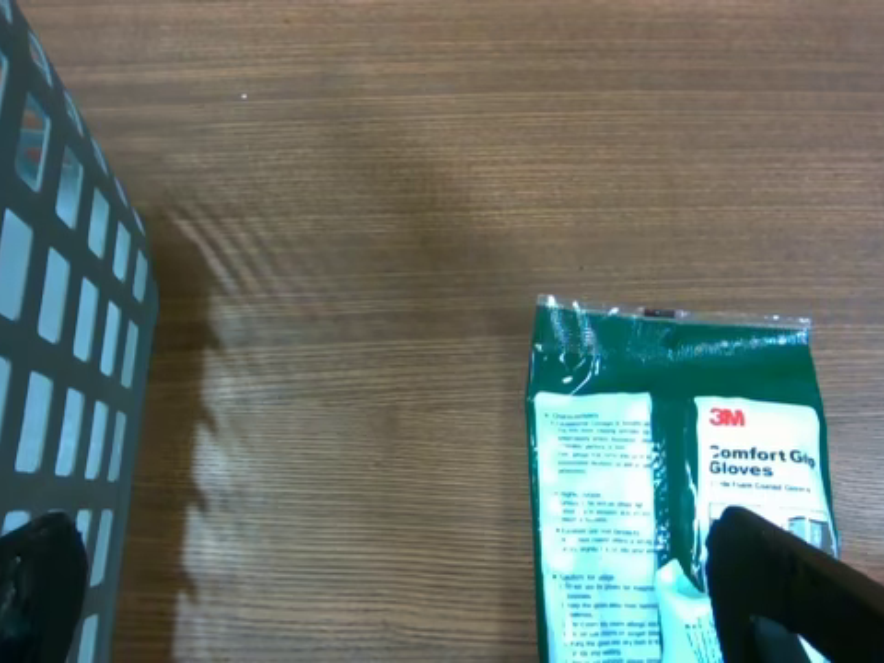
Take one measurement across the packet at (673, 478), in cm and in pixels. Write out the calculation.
Real size ≈ 13.1 cm
Edge pixels: (531, 478), (827, 478)
Size in the image = 827 - 531 = 296 px
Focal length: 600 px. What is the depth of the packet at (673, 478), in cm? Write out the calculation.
Distance from the camera = focal length · real size / size in the image = 600 · 13.1 / 296 = 26.6 cm
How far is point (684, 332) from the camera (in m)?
0.29
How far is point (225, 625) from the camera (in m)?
0.26
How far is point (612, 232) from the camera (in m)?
0.31
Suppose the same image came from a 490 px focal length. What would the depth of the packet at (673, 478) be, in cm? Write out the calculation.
Distance from the camera = focal length · real size / size in the image = 490 · 13.1 / 296 = 21.7 cm
